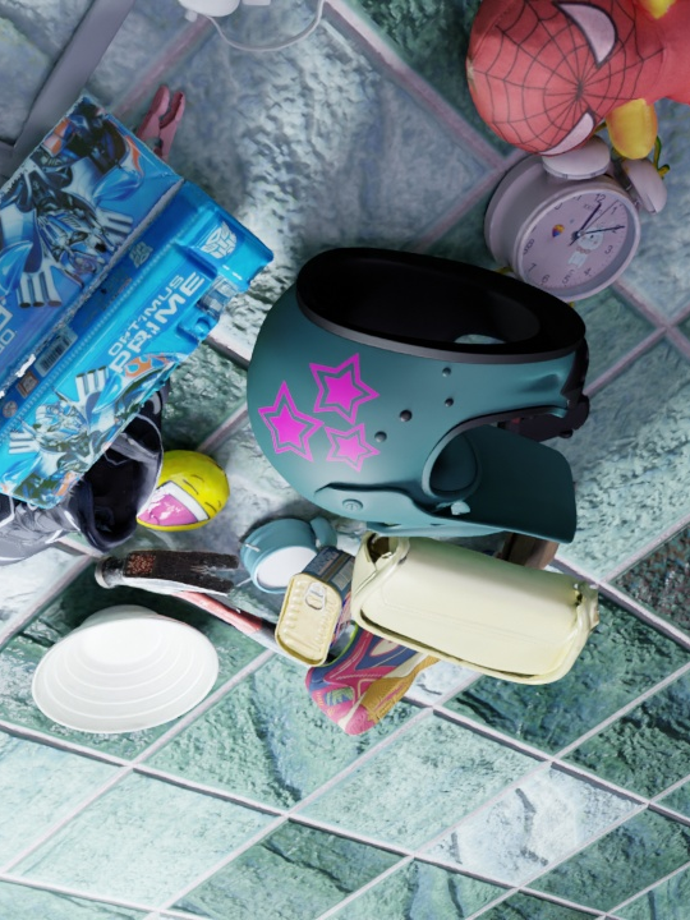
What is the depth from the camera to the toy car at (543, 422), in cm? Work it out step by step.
Edge pixels: (502, 428), (588, 397)
Actual size parallel to the image plane ~ 8.3 cm
Size in the image = sqrt((588 - 502)**2 + (428 - 397)**2) = 91 px
Focal length ~ 1170 px
Depth = focal length * actual size / size in the image = 1170 * 8.3 / 91 = 106.7 cm
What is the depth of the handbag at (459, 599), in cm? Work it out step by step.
Edge pixels: (352, 576), (588, 640)
Actual size parallel to the image plane ~ 21.6 cm
Size in the image = sqrt((588 - 352)**2 + (640 - 576)**2) = 245 px
Depth = focal length * actual size / size in the image = 1170 * 21.6 / 245 = 103.2 cm
